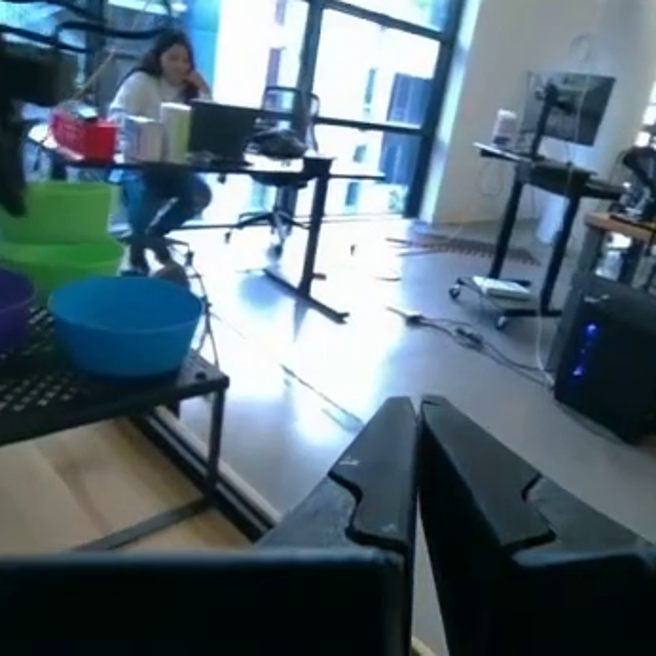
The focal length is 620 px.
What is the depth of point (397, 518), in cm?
6.4
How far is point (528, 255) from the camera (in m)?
4.808
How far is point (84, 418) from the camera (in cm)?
42.5
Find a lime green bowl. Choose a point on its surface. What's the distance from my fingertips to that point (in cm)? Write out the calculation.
Where the fingertips would meet: at (421, 423), depth: about 10.9 cm
Lime green bowl: at (71, 207), depth: about 58.7 cm
Ahead = object depth - fingertip depth = 58.7 - 10.9 = 47.8 cm
Right of the fingertips: about -28.9 cm
Down from the fingertips: about -12.5 cm
Distance = sqrt(ahead^2 + right^2 + down^2) = sqrt(47.8^2 + (-28.9)^2 + (-12.5)^2) = 57.2 cm
